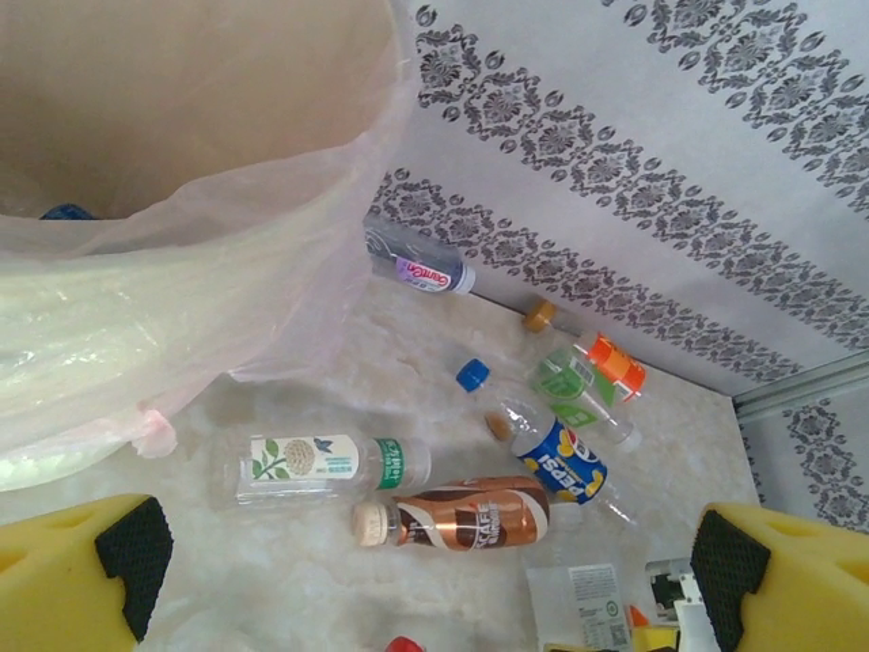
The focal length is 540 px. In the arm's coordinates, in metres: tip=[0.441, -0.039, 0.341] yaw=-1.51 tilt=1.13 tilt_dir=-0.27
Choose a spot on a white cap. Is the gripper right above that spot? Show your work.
White cap: pixel (370, 515)
Where the gripper would land: (128, 625)
Offset right in the picture: about 0.142 m
Offset up in the picture: about 0.080 m
Picture right, in the arm's axes = (cos(yaw), sin(yaw)) = (cos(-1.51), sin(-1.51)) = (0.061, -0.998)
Picture up, in the arm's axes = (-sin(yaw), cos(yaw)) = (0.998, 0.061)
Move = offset right * picture right + offset up * picture up = 0.142 * (0.061, -0.998) + 0.080 * (0.998, 0.061) = (0.089, -0.137) m
Goal = tip + move = (0.441, -0.039) + (0.089, -0.137) = (0.530, -0.176) m
Length of the move = sqrt(0.089^2 + (-0.137)^2) = 0.163 m
Lined up (within 0.02 m)? 0.163 >= 0.02, so no
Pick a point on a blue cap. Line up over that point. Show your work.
Blue cap: pixel (471, 376)
Where the gripper would land: (128, 625)
Offset right in the picture: about 0.233 m
Offset up in the picture: about 0.216 m
Picture right, in the arm's axes = (cos(yaw), sin(yaw)) = (cos(-1.51), sin(-1.51)) = (0.061, -0.998)
Picture up, in the arm's axes = (-sin(yaw), cos(yaw)) = (0.998, 0.061)
Move = offset right * picture right + offset up * picture up = 0.233 * (0.061, -0.998) + 0.216 * (0.998, 0.061) = (0.230, -0.219) m
Goal = tip + move = (0.441, -0.039) + (0.230, -0.219) = (0.671, -0.258) m
Length of the move = sqrt(0.230^2 + (-0.219)^2) = 0.318 m
Lined up before the move (within 0.02 m)? 0.318 >= 0.02, so no
